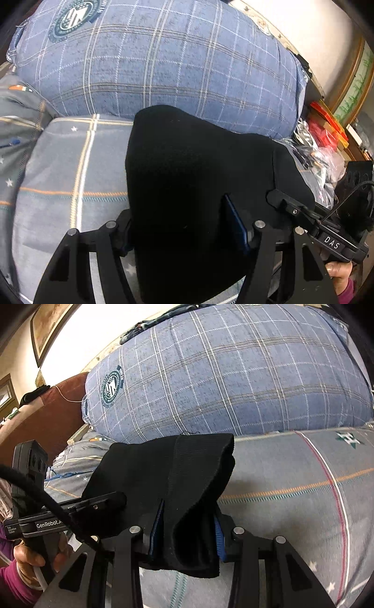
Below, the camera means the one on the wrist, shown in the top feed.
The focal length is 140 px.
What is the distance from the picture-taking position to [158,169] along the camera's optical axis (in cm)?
9.6

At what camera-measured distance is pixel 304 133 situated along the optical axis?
0.604 m

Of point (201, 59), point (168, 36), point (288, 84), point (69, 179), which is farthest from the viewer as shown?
point (288, 84)

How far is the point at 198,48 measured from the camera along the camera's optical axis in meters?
0.303

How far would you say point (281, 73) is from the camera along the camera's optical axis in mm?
428

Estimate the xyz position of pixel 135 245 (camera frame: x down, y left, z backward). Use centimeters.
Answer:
(5.2, 3.0, -7.0)

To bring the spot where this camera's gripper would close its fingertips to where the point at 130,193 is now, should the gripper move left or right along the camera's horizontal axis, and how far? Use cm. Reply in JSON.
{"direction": "left", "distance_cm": 3.4}

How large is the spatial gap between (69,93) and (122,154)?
0.226m

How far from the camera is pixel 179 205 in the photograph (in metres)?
0.093

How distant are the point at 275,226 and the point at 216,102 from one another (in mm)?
377

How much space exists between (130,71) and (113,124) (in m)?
0.135

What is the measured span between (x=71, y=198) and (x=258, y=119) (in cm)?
61.7

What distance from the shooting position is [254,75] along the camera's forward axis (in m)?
0.399

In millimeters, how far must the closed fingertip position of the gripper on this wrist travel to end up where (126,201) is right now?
114

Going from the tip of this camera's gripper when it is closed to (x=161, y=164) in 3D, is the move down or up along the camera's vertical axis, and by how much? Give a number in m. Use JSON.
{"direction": "up", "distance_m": 0.030}

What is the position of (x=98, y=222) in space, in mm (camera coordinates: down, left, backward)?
(90, 122, -159)

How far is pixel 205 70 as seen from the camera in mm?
343

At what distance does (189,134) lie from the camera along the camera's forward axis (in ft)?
0.396

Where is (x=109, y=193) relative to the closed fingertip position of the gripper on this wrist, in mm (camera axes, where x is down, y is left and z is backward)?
(19, 116, -65)

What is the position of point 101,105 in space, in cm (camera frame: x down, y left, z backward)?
(-13.4, 21.5, -30.2)

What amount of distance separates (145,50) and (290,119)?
2.394ft

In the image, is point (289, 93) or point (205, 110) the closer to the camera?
point (205, 110)

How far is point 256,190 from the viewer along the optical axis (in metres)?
0.135

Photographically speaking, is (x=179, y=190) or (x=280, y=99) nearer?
(x=179, y=190)

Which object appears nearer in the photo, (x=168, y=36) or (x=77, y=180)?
(x=77, y=180)

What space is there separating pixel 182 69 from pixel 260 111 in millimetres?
346

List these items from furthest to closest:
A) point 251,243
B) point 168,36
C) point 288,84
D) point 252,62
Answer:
1. point 288,84
2. point 252,62
3. point 168,36
4. point 251,243
